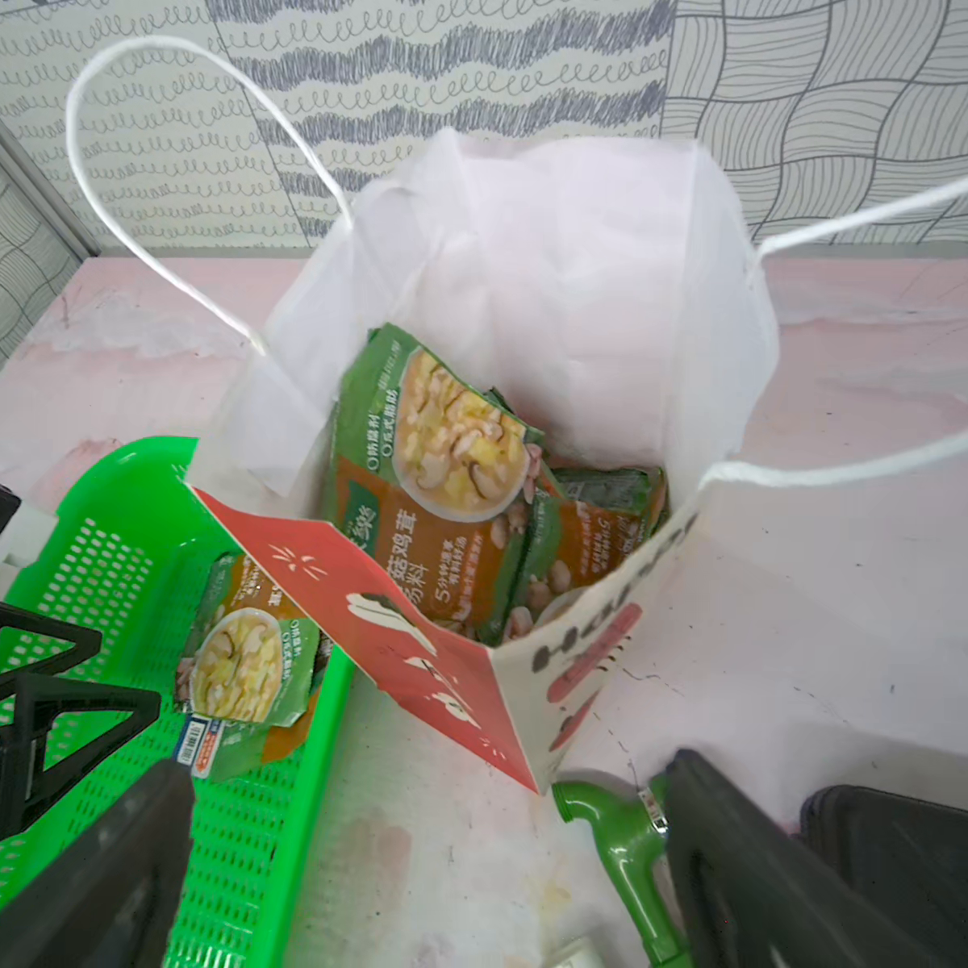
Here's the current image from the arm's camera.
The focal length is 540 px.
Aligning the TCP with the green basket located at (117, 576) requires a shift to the left.
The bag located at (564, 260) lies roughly twenty-four centimetres from the fingertips.
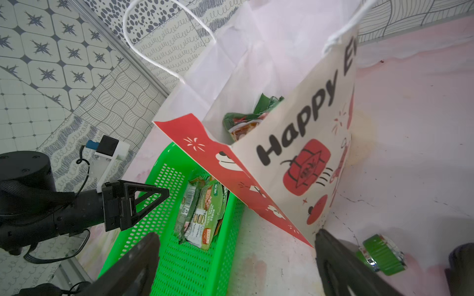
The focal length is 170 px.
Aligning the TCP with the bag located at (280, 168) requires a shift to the right.
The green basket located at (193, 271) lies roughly thirty-one centimetres from the fingertips.
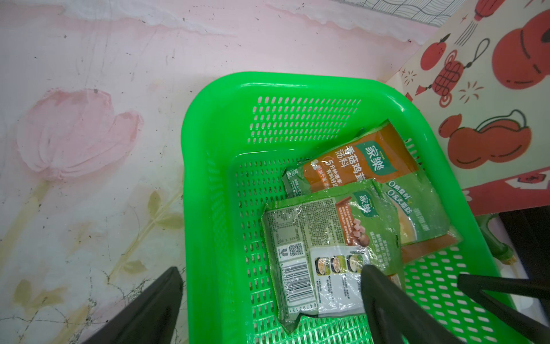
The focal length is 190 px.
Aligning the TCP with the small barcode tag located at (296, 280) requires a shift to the right.
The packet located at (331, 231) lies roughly fourteen centimetres from the fingertips.
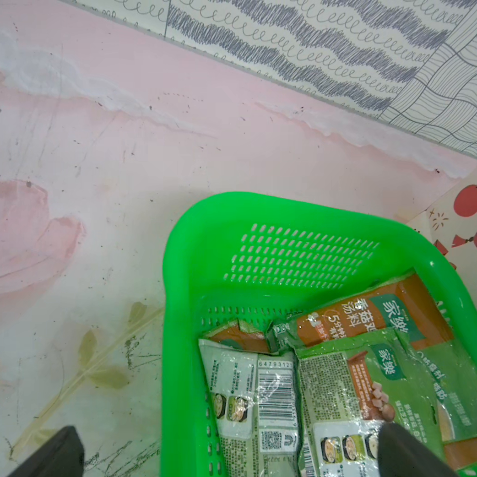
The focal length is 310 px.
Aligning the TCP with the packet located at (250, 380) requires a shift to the right.
